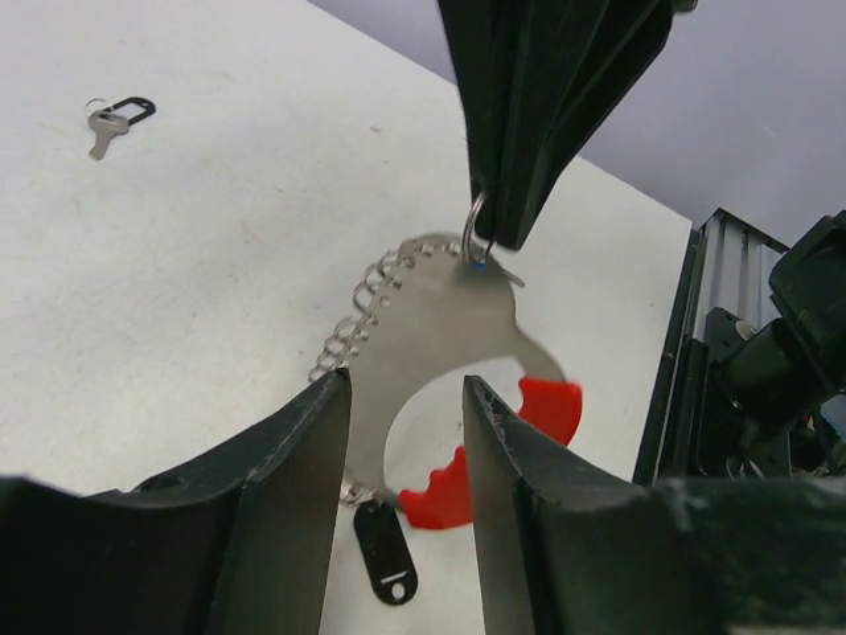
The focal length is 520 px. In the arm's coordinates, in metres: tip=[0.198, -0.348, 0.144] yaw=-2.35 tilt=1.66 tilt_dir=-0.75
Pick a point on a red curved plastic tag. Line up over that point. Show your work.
Red curved plastic tag: pixel (550, 409)
Going straight down, the gripper lands at: (387, 414)
Error right in the picture ≈ 0.047 m
Error up in the picture ≈ 0.002 m
Picture right, in the arm's axes = (cos(yaw), sin(yaw)) = (cos(-2.35), sin(-2.35)) = (-0.703, -0.711)
Picture up, in the arm's axes = (-sin(yaw), cos(yaw)) = (0.711, -0.703)
Move = error right * picture right + error up * picture up = 0.047 * (-0.703, -0.711) + 0.002 * (0.711, -0.703) = (-0.032, -0.035) m
Goal = tip + move = (0.198, -0.348) + (-0.032, -0.035) = (0.166, -0.383) m
Length of the move = sqrt((-0.032)^2 + (-0.035)^2) = 0.047 m
Lined up already (within 0.02 m)? 0.047 >= 0.02, so no
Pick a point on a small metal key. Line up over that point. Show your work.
Small metal key: pixel (107, 125)
Going straight down, the gripper lands at: (387, 414)
Error right in the picture ≈ -0.201 m
Error up in the picture ≈ 0.269 m
Picture right, in the arm's axes = (cos(yaw), sin(yaw)) = (cos(-2.35), sin(-2.35)) = (-0.703, -0.711)
Picture up, in the arm's axes = (-sin(yaw), cos(yaw)) = (0.711, -0.703)
Move = error right * picture right + error up * picture up = -0.201 * (-0.703, -0.711) + 0.269 * (0.711, -0.703) = (0.333, -0.046) m
Goal = tip + move = (0.198, -0.348) + (0.333, -0.046) = (0.531, -0.394) m
Length of the move = sqrt(0.333^2 + (-0.046)^2) = 0.336 m
Lined up already (within 0.02 m)? 0.336 >= 0.02, so no
